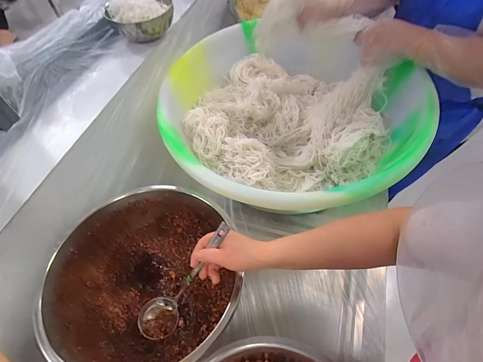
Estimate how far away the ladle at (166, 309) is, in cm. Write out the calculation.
Opposite edges: (229, 230), (138, 328)
Real size ~ 21.2 cm
Size in pixels = sqrt((229 - 138)**2 + (328 - 230)**2) = 134 px
Focal length ~ 290 px
Distance = focal length * real size / size in pixels = 290 * 21.2 / 134 = 45.9 cm
